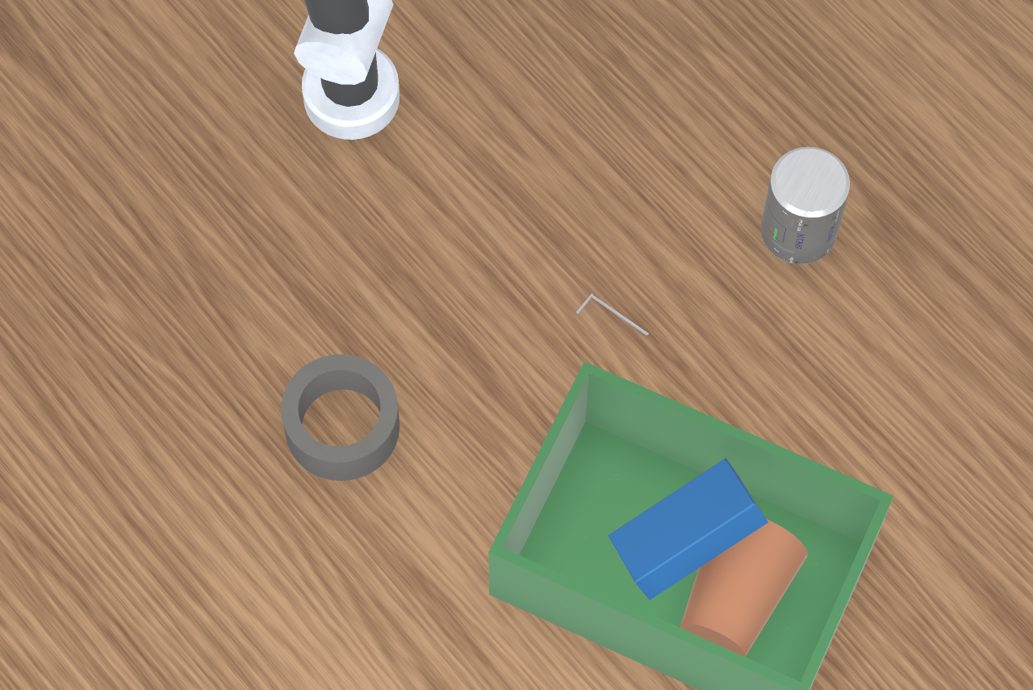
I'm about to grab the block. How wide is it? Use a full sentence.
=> The span of the block from edge to edge is 0.2 ft.
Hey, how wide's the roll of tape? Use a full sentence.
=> To fit around the roll of tape, the fingers should spread 0.4 ft.
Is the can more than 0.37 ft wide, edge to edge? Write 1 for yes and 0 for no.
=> 0
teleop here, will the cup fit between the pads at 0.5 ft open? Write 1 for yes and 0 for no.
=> 1
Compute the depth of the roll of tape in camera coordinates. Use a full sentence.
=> The z-distance from the camera to the roll of tape is 7.8 ft.
